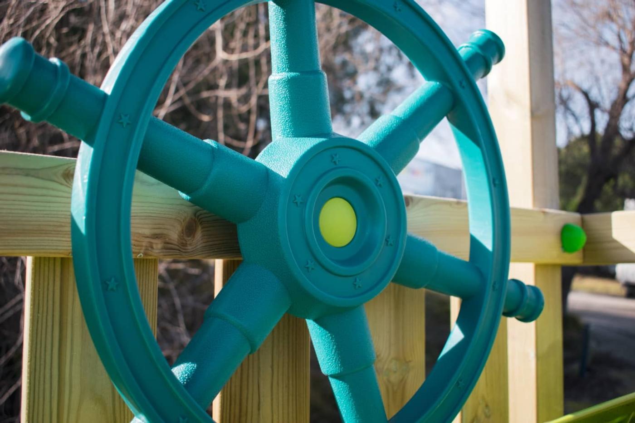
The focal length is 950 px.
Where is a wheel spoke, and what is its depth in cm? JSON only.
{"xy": [461, 279], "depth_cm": 102.7}
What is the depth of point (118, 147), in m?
0.776
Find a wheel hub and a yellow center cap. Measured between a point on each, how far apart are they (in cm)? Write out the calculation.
Wheel hub: pixel (335, 218), depth ~ 90.2 cm
Yellow center cap: pixel (338, 222), depth ~ 90.3 cm
Offset in the image plane ~ 0.4 cm
Depth offset = 90.3 - 90.2 = 0.1 cm
Distance = sqrt(offset in the image plane**2 + depth offset**2) = sqrt(0.4**2 + 0.1**2) = 0.4 cm
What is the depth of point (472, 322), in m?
1.021
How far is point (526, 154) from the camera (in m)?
1.447
